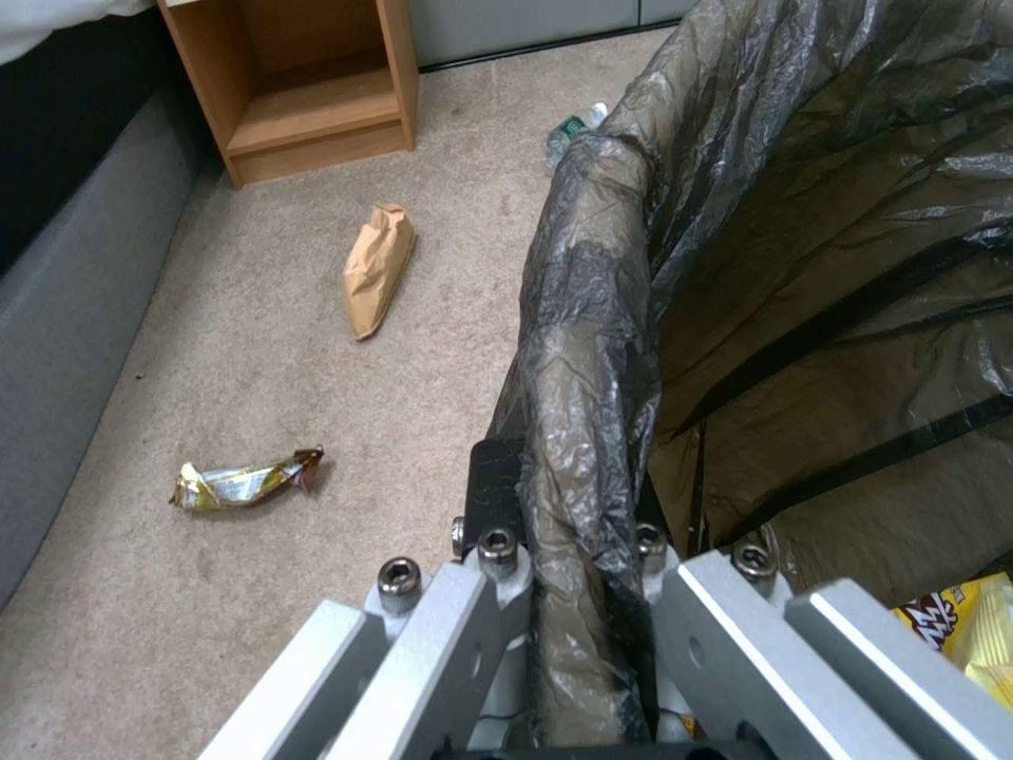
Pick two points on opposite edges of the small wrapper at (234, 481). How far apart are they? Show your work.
Real span ≈ 16.4 cm
Edges: (174, 489), (314, 472)
Span in the image = √((314 − 174)² + (489 − 472)²) = 141 px
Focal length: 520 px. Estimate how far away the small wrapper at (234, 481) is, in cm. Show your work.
Distance from the camera = focal length × real span ÷ span in the image = 520 × 16.4 ÷ 141 = 60.5 cm
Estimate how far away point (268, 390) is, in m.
0.733
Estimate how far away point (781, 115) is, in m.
0.190
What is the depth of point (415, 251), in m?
0.864
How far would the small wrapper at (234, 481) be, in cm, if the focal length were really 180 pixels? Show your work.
Distance from the camera = focal length × real span ÷ span in the image = 180 × 16.4 ÷ 141 = 20.9 cm
